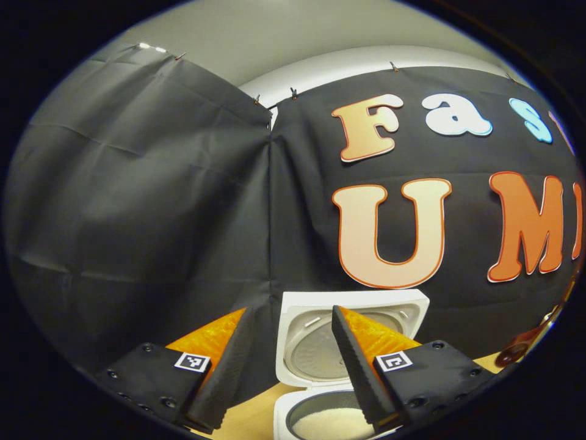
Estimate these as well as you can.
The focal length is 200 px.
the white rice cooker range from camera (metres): 0.23
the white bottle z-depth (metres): not in view
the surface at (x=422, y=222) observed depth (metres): 0.43
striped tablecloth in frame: no
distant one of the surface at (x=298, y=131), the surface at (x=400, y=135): surface at (x=298, y=131)
